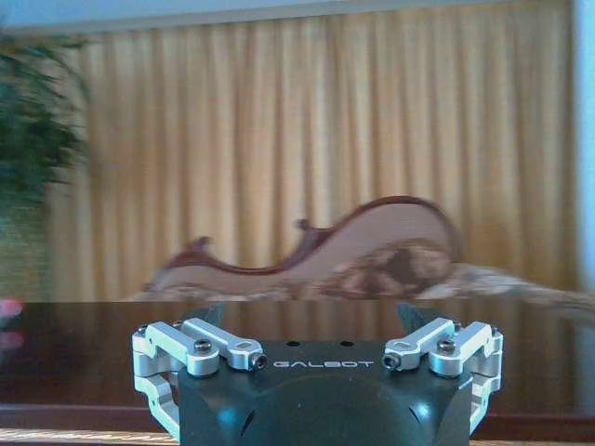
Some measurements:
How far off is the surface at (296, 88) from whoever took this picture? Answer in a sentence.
The surface at (296, 88) lies at roughly 2.49 m from the camera.
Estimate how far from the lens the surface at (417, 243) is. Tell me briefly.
The depth of the surface at (417, 243) is 1.68 m.
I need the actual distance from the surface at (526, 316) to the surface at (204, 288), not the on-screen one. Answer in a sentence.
The Euclidean distance from the surface at (526, 316) to the surface at (204, 288) measures 1.47 m.
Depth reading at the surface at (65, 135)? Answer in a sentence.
From the viewpoint of this photo, the surface at (65, 135) is 2.03 m away.
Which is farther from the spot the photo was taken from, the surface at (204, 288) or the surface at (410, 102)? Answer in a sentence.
Comparing the surface at (410, 102) and the surface at (204, 288), the more distant object is the surface at (410, 102).
